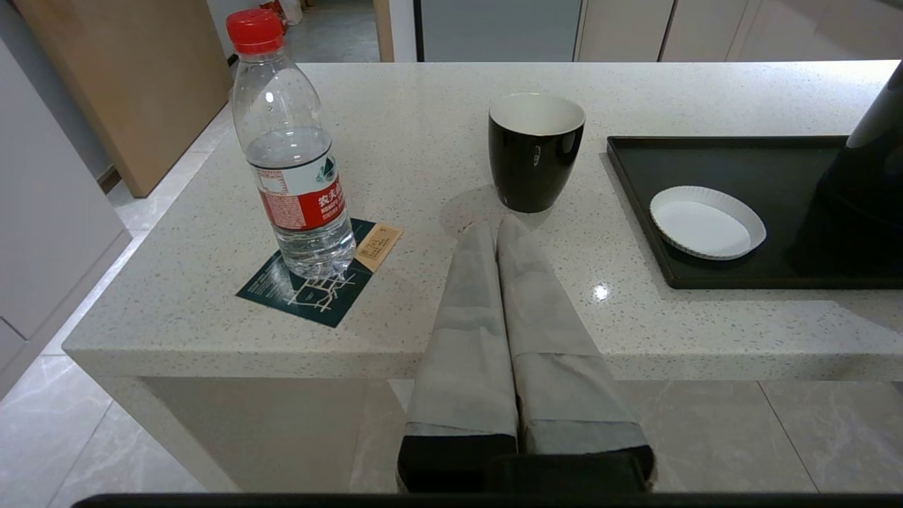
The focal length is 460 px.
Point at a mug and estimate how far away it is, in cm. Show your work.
Pixel: (537, 121)
Edge pixels: (533, 211), (538, 93)
Apparent size = √((538 − 533)² + (211 − 93)²) = 118 px
Actual size ≈ 12.3 cm
Depth = focal length × actual size / apparent size = 460 × 12.3 / 118 = 47.9 cm
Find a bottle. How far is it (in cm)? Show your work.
Pixel: (283, 138)
Edge pixels: (245, 156), (327, 133)
Apparent size = √((327 − 245)² + (156 − 133)²) = 85 px
Actual size ≈ 6.0 cm
Depth = focal length × actual size / apparent size = 460 × 6.0 / 85 = 32.5 cm
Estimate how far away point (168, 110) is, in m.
2.233
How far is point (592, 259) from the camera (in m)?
0.432
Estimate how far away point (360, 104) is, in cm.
69.0
